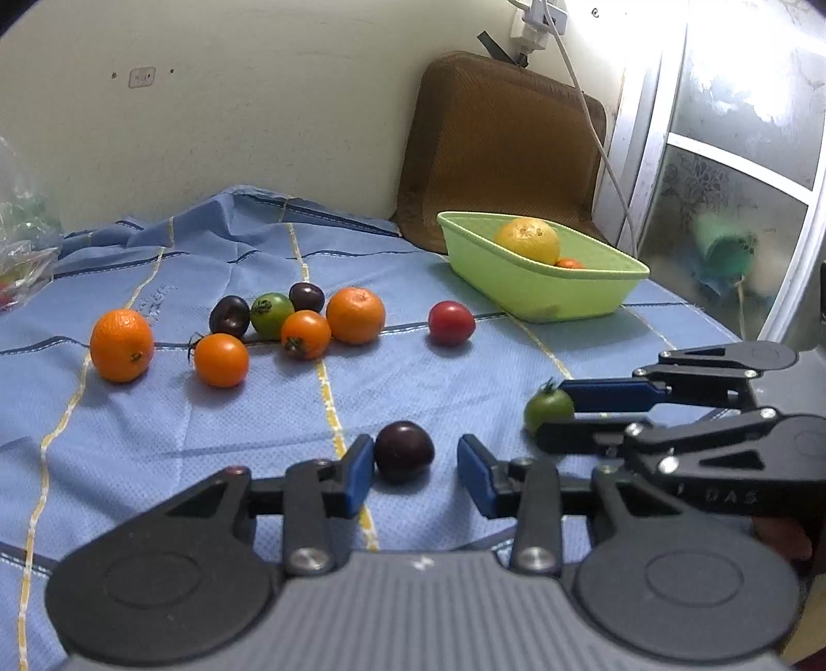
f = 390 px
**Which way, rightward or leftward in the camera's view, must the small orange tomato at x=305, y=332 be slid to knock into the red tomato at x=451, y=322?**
rightward

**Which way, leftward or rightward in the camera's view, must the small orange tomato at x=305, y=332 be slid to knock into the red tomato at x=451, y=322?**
rightward

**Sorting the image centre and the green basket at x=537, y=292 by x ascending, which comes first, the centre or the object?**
the centre

